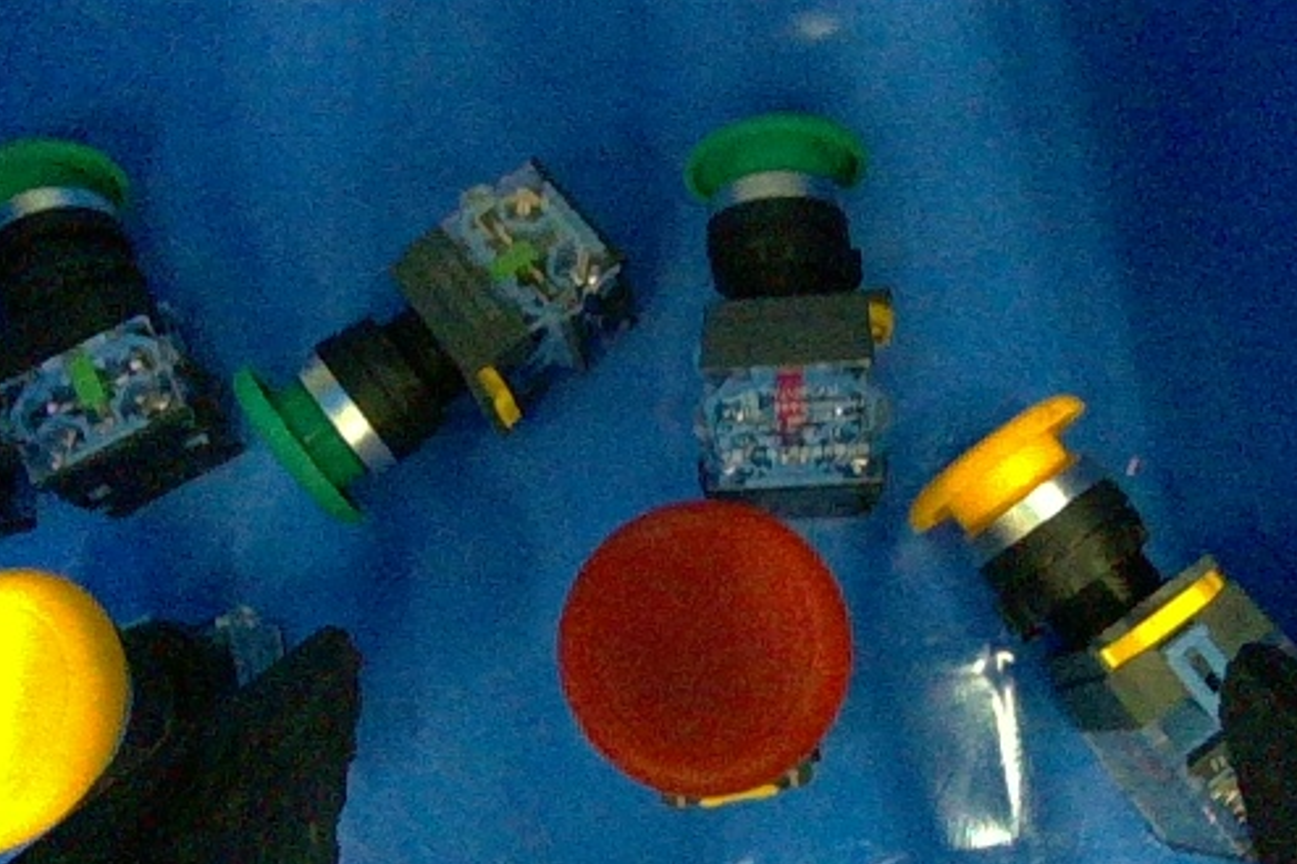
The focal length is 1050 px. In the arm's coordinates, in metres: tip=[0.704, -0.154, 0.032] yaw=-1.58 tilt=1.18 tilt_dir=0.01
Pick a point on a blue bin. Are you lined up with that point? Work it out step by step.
Blue bin: at (1140, 17)
Spot straight below the gripper: (762, 768)
Error right in the image ≈ 0.093 m
Error up in the image ≈ 0.175 m
Image right, in the arm's axes = (cos(yaw), sin(yaw)) = (cos(-1.58), sin(-1.58)) = (-0.009, -1.000)
Image up, in the arm's axes = (-sin(yaw), cos(yaw)) = (1.000, -0.009)
Move = error right × image right + error up × image up = 0.093 × (-0.009, -1.000) + 0.175 × (1.000, -0.009) = (0.174, -0.095) m
Target = tip + move = (0.704, -0.154) + (0.174, -0.095) = (0.878, -0.249) m
Distance to move = √(0.174² + (-0.095)²) = 0.198 m
Lined up (within 0.02 m)? 0.198 ≥ 0.02, so no
